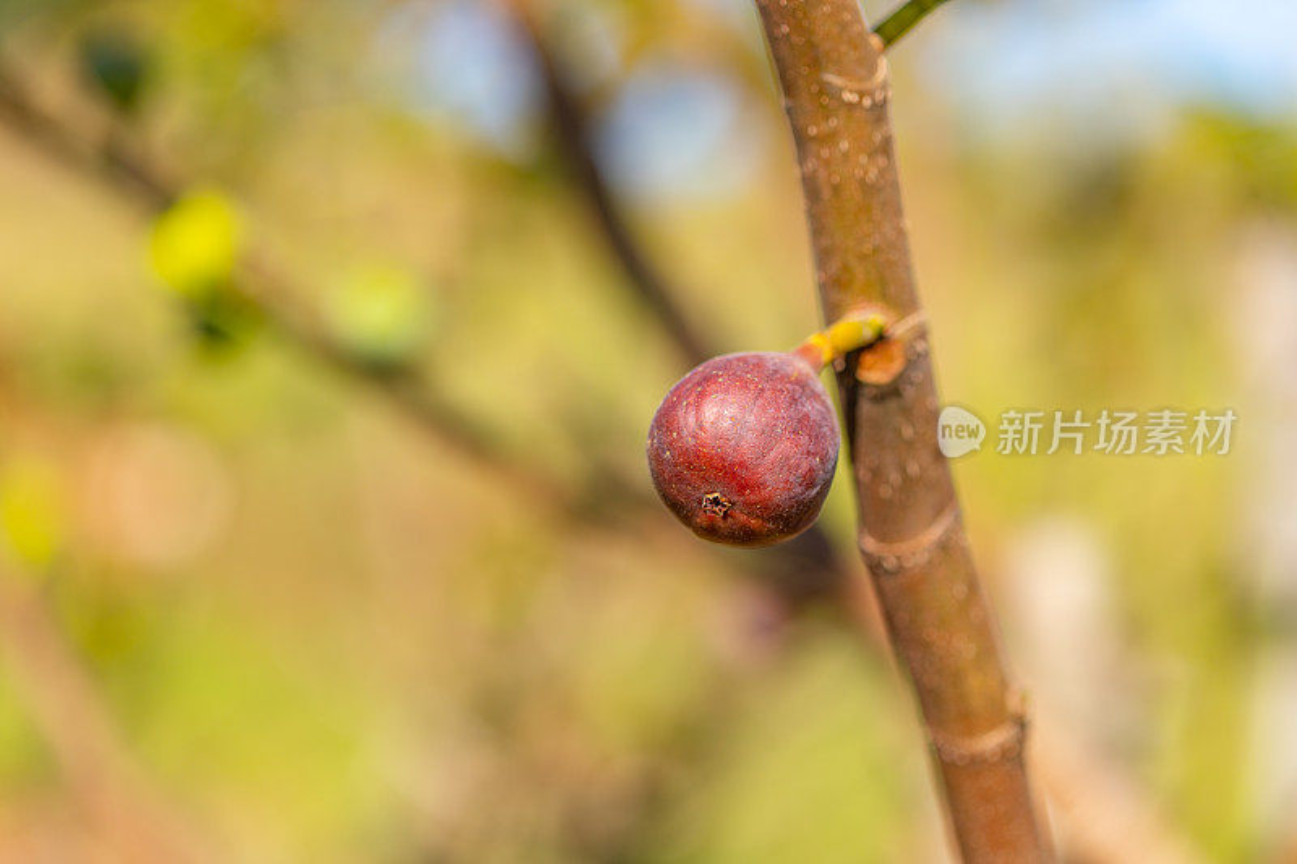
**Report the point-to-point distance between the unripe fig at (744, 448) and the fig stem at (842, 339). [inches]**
About 1.2 inches

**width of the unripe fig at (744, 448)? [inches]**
About 1.3 inches

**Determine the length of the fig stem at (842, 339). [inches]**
About 0.6 inches

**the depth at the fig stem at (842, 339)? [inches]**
About 11.5 inches

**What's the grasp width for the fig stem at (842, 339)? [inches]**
About 0.2 inches

